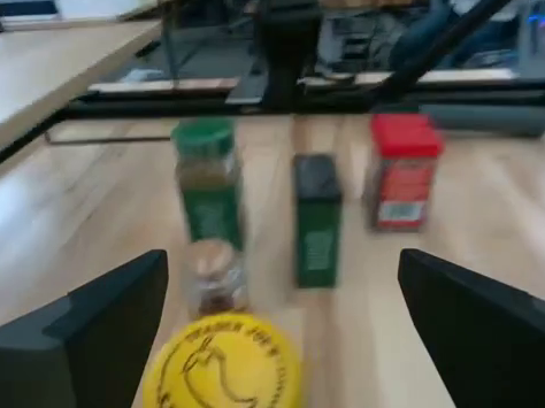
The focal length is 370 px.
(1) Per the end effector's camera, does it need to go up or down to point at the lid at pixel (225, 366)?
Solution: down
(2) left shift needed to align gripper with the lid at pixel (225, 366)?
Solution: yep
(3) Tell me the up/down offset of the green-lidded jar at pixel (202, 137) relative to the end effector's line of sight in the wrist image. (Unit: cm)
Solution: up: 1.3 centimetres
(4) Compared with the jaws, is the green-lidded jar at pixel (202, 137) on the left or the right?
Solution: left
